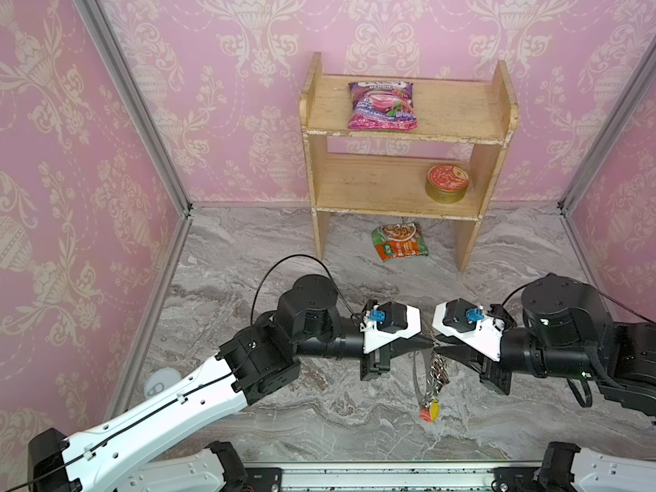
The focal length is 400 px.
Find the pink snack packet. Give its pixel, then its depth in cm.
(375, 105), 76.9 cm
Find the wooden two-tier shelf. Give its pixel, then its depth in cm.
(482, 116), 79.6 cm
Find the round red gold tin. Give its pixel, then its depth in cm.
(446, 184), 93.0 cm
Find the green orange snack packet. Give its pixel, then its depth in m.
(393, 240), 1.121 m
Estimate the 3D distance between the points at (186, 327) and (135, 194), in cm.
36.4
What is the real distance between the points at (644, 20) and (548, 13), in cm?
21.2
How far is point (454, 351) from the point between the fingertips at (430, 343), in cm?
5.3
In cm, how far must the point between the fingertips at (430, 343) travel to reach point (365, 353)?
10.5
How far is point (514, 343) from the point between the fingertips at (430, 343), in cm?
13.1
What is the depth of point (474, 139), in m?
0.756
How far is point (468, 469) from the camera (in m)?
0.781
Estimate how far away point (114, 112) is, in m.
0.939
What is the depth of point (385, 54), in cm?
92.0
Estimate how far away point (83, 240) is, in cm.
82.4
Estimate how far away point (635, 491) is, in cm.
54.9
